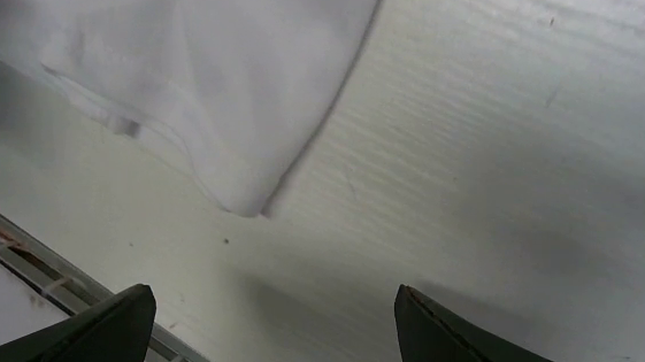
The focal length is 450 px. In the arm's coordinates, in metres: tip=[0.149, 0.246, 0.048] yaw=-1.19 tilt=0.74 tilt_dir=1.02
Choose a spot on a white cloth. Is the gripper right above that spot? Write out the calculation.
White cloth: at (222, 56)
Where the gripper would land: (320, 264)
Gap right in the picture: about -0.042 m
Gap up in the picture: about 0.077 m
Picture right, in the arm's axes = (cos(yaw), sin(yaw)) = (cos(-1.19), sin(-1.19)) = (0.372, -0.928)
Picture up, in the arm's axes = (-sin(yaw), cos(yaw)) = (0.928, 0.372)
Move = gap right * picture right + gap up * picture up = -0.042 * (0.372, -0.928) + 0.077 * (0.928, 0.372) = (0.056, 0.068) m
Goal = tip + move = (0.149, 0.246) + (0.056, 0.068) = (0.205, 0.314) m
Distance to move = sqrt(0.056^2 + 0.068^2) = 0.088 m
Lined up (within 0.02 m)? 0.088 >= 0.02, so no
